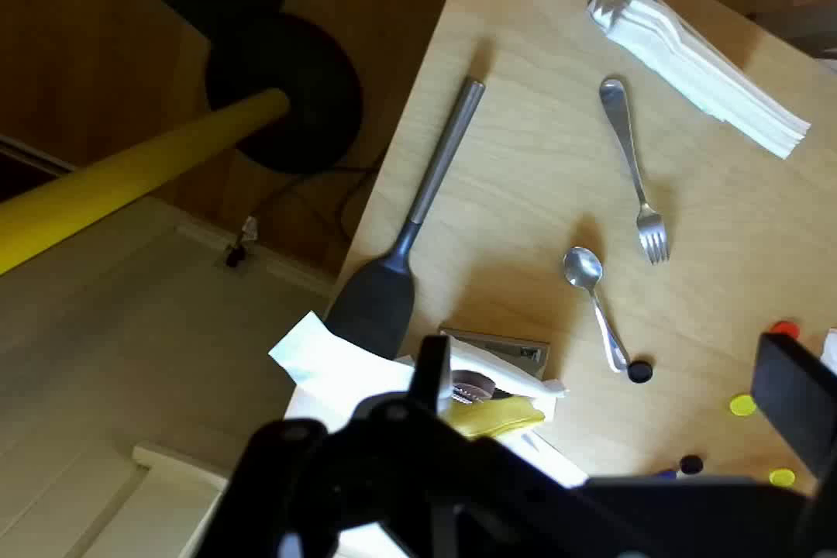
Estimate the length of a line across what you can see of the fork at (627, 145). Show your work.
True span ≈ 20.4 cm
Edge pixels: (609, 78), (660, 261)
Apparent span = √((660 - 609)² + (261 - 78)²) = 190 px
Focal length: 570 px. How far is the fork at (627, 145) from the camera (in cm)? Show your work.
Depth = focal length · true span / apparent span = 570 · 20.4 / 190 = 61.2 cm
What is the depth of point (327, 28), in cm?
122.9
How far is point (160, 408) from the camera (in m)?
0.98
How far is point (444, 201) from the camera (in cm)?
62.1
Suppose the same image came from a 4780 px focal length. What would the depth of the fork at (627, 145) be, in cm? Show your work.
Depth = focal length · true span / apparent span = 4780 · 20.4 / 190 = 513.2 cm
